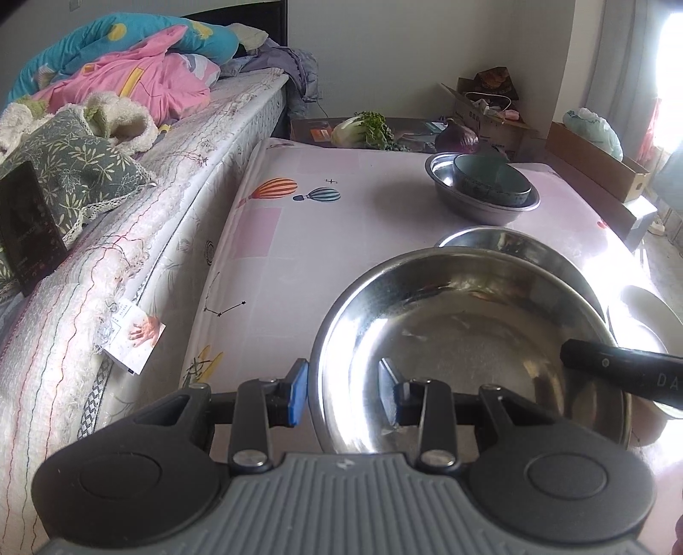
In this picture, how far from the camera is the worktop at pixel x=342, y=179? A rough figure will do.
46cm from the camera.

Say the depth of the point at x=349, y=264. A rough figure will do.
33cm from the camera.

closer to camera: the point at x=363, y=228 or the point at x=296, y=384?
It looks like the point at x=296, y=384 is nearer.

